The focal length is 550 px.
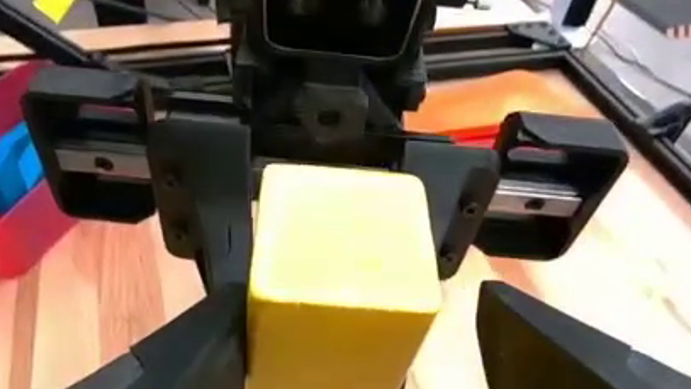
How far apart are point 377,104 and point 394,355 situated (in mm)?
100

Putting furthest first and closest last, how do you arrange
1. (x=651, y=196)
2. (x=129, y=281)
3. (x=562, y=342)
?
(x=651, y=196), (x=129, y=281), (x=562, y=342)

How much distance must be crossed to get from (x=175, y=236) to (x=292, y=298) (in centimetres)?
10.0

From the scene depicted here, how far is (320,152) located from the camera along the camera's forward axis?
0.18m

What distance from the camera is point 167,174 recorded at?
0.16 metres

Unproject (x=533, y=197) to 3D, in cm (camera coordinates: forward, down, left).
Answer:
(18.4, 0.1, -6.1)

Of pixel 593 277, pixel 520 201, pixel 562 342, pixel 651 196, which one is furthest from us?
pixel 651 196

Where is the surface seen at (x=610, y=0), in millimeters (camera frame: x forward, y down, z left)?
(2986, -1008, -1376)

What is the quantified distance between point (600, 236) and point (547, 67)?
0.886 ft

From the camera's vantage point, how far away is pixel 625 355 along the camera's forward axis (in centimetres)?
7.5

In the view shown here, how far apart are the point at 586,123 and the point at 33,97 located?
16.6 centimetres

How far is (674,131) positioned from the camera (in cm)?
60.0

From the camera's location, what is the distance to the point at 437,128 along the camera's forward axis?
0.55 meters

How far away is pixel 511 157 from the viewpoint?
0.18 m

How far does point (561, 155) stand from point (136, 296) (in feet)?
1.08

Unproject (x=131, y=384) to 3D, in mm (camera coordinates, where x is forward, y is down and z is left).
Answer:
(63, 23, 26)

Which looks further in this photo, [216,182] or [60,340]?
[60,340]

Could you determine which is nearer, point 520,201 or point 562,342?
point 562,342

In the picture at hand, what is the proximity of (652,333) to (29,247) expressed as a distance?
480 millimetres

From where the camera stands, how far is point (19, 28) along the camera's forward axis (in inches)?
18.22

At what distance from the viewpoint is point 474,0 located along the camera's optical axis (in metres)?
0.77

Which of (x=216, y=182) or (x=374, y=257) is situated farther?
(x=216, y=182)

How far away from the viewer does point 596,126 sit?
175 mm
